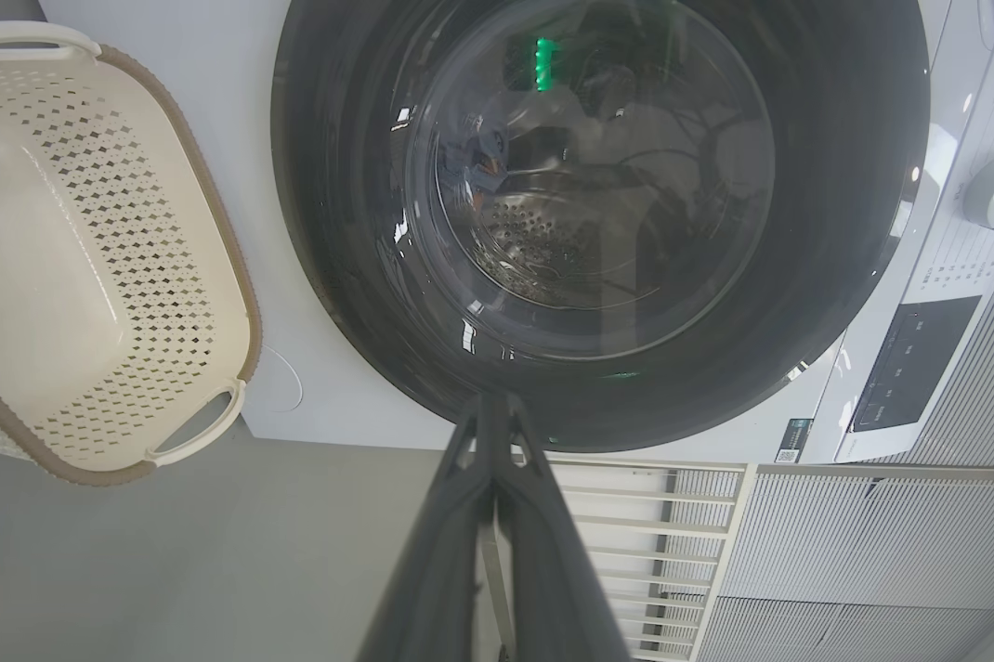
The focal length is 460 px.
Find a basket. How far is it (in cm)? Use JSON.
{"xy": [69, 187], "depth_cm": 38.1}
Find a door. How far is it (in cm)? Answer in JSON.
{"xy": [331, 233], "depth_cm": 36.7}
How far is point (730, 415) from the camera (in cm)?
39.7
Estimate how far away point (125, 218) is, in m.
0.401
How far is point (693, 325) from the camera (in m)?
0.389
